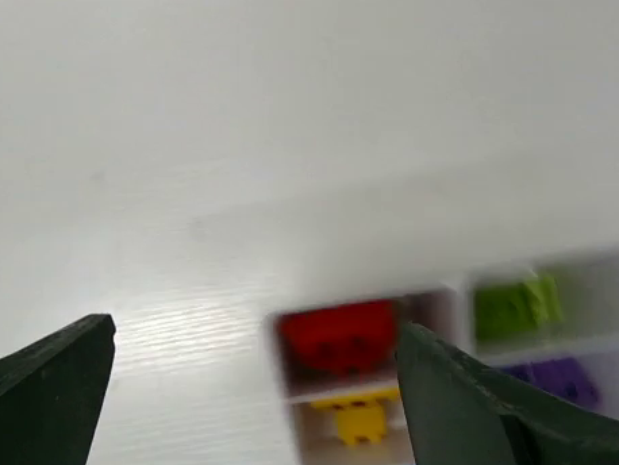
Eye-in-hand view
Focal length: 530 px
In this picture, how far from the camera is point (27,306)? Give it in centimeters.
about 39.1 cm
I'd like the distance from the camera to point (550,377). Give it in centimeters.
about 34.4 cm
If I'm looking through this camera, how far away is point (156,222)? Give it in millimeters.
about 399 mm
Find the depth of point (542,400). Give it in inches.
about 3.5 in
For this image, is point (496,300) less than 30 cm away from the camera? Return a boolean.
false
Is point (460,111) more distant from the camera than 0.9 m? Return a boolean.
false
